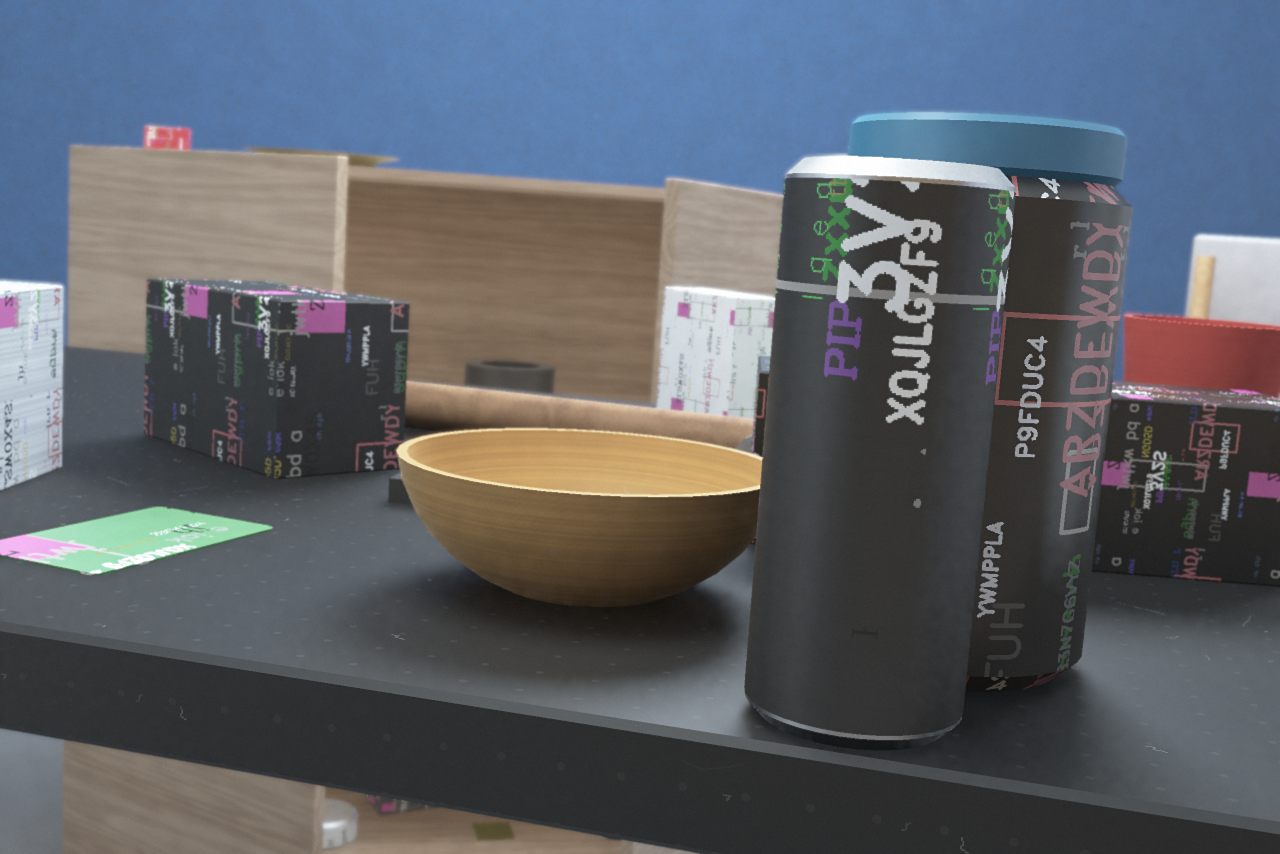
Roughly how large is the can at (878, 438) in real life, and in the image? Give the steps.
Real size: about 13.2 cm
Opposite edges: (853, 748), (902, 159)
Size in the image = sqrt((902 - 853)^2 + (748 - 159)^2) = 591 px
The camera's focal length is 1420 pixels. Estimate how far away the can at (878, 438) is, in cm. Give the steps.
Distance = focal length * real size / size in the image = 1420 * 13.2 / 591 = 31.7 cm
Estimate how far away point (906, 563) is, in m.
0.317
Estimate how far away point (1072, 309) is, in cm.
36.0
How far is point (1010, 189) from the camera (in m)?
0.318
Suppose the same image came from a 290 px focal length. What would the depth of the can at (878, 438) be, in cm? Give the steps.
Distance = focal length * real size / size in the image = 290 * 13.2 / 591 = 6.5 cm
